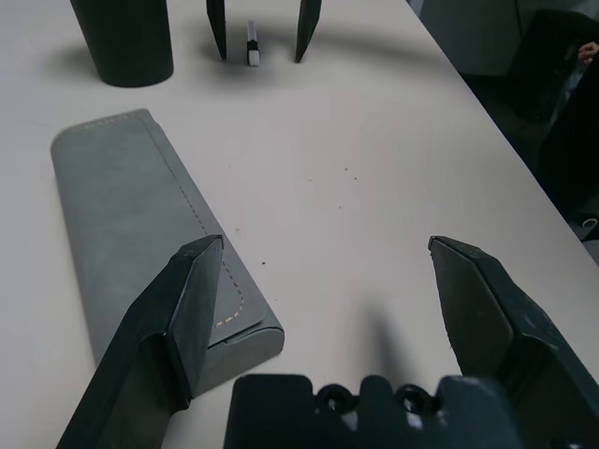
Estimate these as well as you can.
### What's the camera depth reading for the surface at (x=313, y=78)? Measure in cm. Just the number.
32.2

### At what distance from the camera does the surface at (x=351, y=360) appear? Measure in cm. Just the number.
13.8

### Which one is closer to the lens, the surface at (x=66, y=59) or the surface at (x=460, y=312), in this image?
surface at (x=460, y=312)

